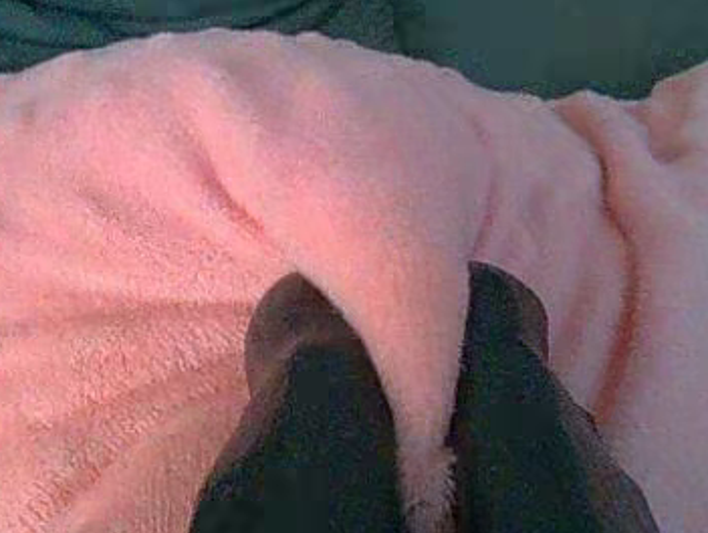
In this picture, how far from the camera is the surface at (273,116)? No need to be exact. 11 cm
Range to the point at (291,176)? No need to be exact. 10 cm
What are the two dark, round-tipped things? Gripper fingers
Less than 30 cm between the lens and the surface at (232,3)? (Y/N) N
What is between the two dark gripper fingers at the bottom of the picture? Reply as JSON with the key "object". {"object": "pink fuzzy cloth"}
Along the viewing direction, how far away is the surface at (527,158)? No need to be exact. 14 cm
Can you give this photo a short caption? Gripper grasping a fold of soft pink fabric
